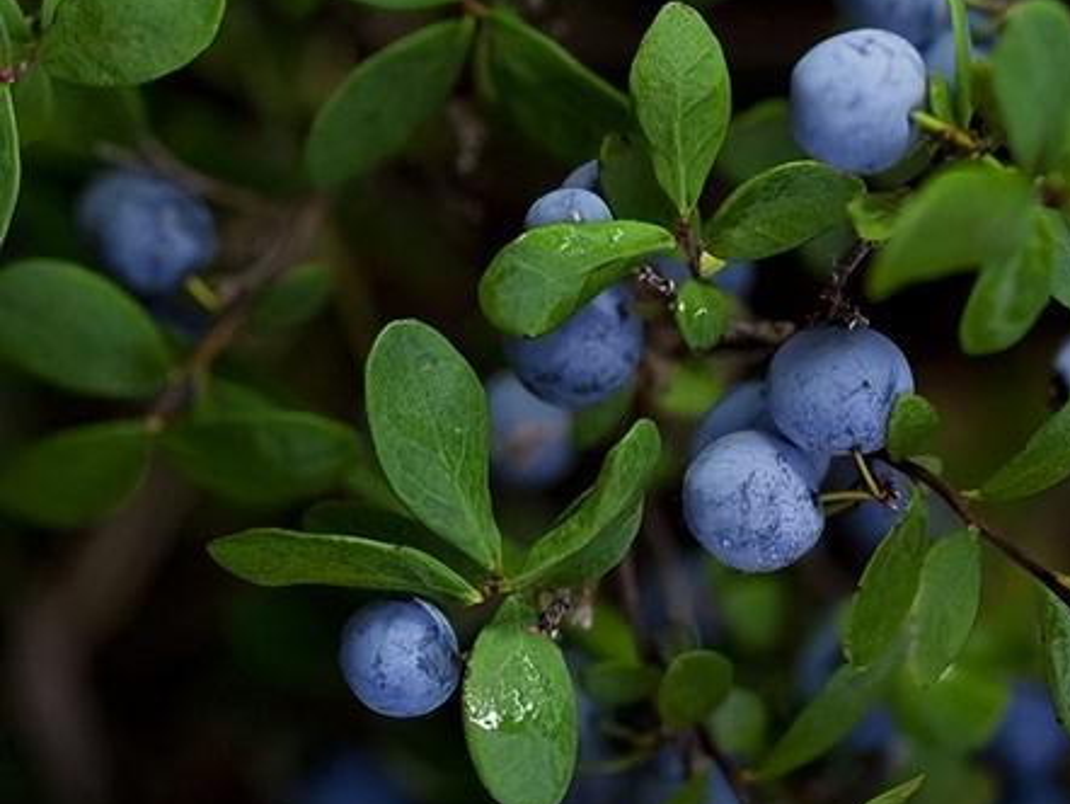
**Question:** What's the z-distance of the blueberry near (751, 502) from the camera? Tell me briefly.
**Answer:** The blueberry near (751, 502) sits about 22.2 cm away.

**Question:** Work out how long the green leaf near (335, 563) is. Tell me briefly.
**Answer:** It's about 1.8 cm long.

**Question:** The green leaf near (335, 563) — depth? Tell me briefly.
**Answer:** Roughly 21.6 cm from the viewpoint.

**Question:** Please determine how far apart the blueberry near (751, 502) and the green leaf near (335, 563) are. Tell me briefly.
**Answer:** About 2.9 cm apart.

